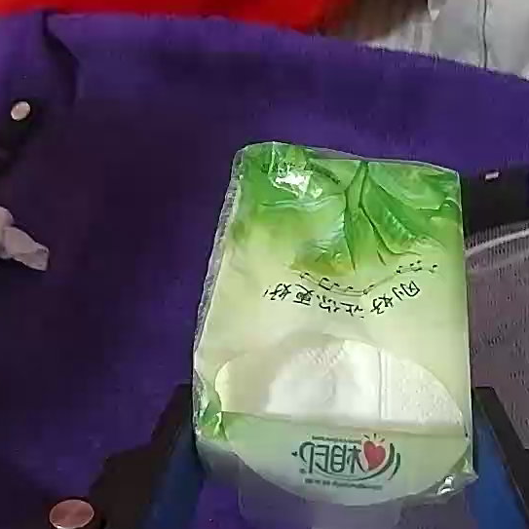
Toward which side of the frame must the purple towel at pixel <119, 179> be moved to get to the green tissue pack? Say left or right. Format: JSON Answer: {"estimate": "right"}
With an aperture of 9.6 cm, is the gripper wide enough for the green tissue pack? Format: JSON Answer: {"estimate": true}
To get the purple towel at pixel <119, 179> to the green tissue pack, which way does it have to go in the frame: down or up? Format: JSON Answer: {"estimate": "down"}
